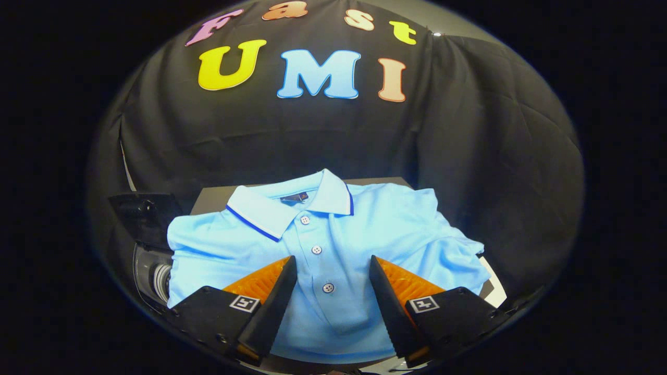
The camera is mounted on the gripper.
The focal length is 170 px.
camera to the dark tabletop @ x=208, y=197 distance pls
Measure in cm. Somewhere near 21.5cm.
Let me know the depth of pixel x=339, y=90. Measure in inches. Roughly 24.7in from the viewpoint.
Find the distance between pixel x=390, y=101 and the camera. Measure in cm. Roughly 71.7cm from the viewpoint.
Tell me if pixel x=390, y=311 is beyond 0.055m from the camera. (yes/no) Yes.
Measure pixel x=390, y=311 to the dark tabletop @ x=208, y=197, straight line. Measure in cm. The distance is about 28.3cm.
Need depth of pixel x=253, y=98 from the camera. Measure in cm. Approximately 54.0cm.
